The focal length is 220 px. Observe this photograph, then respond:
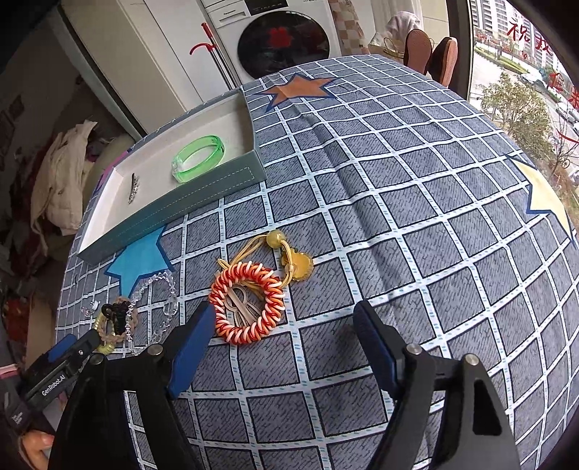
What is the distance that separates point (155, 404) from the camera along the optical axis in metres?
0.046

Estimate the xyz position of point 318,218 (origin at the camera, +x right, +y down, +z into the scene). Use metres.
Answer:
(0.026, -0.021, 0.166)

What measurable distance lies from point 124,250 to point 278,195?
204 millimetres

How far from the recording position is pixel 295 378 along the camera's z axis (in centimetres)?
11.5

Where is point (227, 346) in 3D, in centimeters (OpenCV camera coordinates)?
(-3.8, 6.8, 13.8)

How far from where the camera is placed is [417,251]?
0.131 meters

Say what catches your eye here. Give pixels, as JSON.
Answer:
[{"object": "orange-and-white spiral hair tie", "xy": [245, 307]}, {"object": "clear crystal bracelet", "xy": [169, 289]}]

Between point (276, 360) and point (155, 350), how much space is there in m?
0.077

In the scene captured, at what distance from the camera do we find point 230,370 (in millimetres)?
128

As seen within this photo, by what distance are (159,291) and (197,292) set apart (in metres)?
0.047

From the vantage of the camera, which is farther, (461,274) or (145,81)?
(145,81)

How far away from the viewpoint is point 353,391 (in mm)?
102

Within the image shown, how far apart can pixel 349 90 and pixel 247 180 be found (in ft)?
0.732

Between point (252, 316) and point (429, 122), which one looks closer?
point (252, 316)

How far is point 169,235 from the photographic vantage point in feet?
0.682

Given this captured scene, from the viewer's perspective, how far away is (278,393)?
0.114m

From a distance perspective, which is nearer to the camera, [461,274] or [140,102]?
[461,274]

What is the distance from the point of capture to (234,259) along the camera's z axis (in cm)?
16.7
